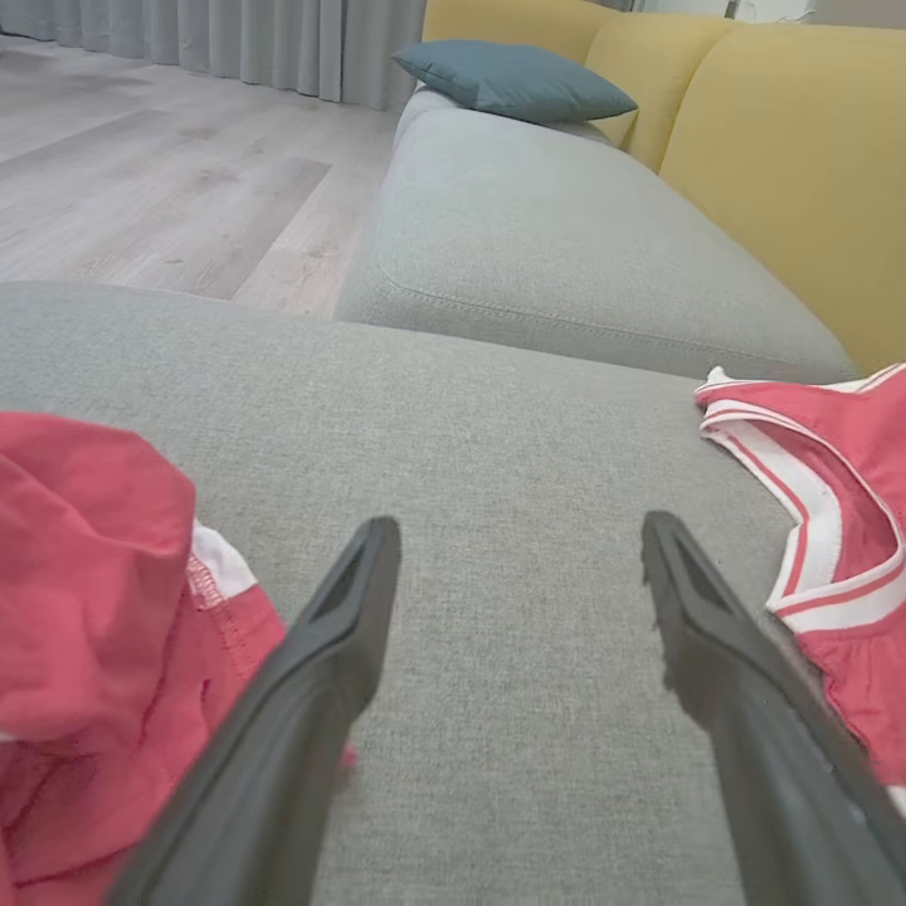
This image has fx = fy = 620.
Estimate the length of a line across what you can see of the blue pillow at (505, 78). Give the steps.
Physical span ≈ 65.1 cm
Edges: (395, 54), (637, 108)
Span in pixels = √((637 − 395)² + (108 − 54)²) = 248 px
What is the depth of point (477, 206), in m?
0.71
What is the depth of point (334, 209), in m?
1.72
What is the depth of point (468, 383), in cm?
34.9
